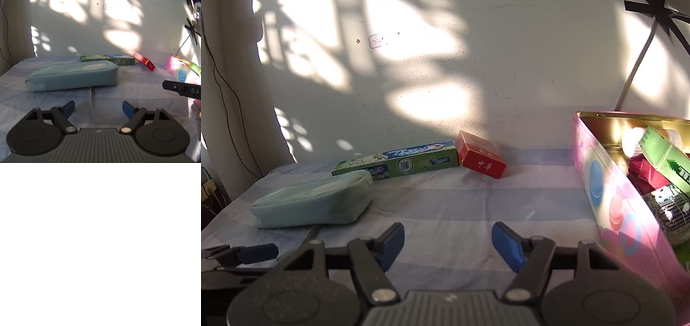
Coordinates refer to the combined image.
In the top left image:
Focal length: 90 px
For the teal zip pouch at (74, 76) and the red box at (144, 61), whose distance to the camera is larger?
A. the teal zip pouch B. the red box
B
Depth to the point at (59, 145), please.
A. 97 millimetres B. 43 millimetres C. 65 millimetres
B
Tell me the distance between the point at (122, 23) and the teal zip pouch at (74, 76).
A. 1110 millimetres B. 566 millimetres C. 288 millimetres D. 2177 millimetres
C
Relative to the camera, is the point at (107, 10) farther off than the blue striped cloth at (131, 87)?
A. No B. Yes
B
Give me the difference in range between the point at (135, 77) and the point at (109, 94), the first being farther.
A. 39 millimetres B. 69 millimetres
B
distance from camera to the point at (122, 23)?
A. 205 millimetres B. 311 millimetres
B
